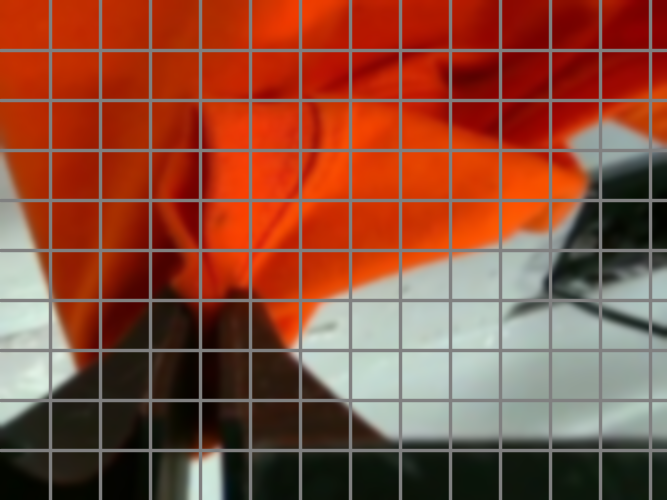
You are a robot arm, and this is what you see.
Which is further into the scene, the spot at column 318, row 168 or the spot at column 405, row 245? The more distant is the spot at column 405, row 245.
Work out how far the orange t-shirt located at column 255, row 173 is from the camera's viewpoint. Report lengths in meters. 0.136 m or so.
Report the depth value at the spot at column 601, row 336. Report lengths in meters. Around 0.639 m.
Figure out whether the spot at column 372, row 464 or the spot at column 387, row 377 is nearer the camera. The spot at column 372, row 464 is nearer.
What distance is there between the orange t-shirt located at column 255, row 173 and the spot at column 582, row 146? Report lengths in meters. Best guess: 0.341 m.
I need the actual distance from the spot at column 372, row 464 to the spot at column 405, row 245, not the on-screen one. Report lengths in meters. Roughly 0.134 m.
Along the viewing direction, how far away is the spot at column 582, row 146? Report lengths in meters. The depth is 0.441 m.
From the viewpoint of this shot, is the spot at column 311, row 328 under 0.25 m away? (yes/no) No
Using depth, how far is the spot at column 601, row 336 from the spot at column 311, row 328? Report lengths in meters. The distance is about 0.333 m.
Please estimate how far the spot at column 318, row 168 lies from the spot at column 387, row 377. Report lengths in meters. 0.340 m or so.
